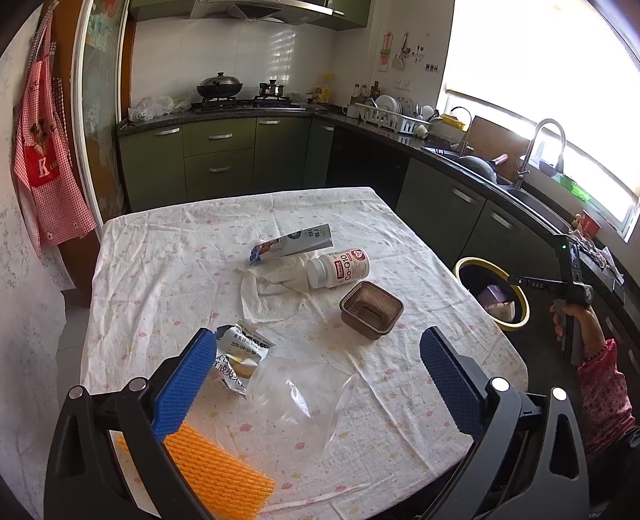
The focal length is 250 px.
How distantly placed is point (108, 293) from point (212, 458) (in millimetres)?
280

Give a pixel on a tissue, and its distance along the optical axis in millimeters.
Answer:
[272, 292], 329 millimeters

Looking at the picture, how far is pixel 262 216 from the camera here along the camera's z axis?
480mm

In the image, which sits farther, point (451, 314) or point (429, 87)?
point (429, 87)

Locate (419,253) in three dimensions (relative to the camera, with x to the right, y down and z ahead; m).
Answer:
(0.192, -0.013, 0.461)

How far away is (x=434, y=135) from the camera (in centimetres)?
134.2

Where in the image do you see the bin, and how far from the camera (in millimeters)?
[526, 312], 439 millimeters

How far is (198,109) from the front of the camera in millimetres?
1339

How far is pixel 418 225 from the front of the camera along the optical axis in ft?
3.505

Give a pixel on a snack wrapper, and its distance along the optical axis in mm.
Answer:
(240, 357), 231 mm

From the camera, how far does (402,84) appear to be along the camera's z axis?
140.3cm

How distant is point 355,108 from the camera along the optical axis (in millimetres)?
1495

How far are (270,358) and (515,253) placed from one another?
876mm

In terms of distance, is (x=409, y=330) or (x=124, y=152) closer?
(x=409, y=330)

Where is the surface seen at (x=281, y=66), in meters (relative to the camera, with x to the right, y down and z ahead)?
(-0.305, -1.589, 1.602)

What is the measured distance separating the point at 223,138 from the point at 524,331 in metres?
1.816

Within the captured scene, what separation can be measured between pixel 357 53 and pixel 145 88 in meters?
1.670

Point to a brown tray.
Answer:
(373, 314)

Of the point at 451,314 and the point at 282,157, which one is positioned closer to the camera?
the point at 451,314

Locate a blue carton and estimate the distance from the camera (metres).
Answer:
(293, 249), 0.361 metres

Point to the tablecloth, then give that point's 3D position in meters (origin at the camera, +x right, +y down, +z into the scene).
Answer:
[162,271], at (-0.236, 0.017, 0.325)

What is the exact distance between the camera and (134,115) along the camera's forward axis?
3.487 feet

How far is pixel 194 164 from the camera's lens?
133.0cm
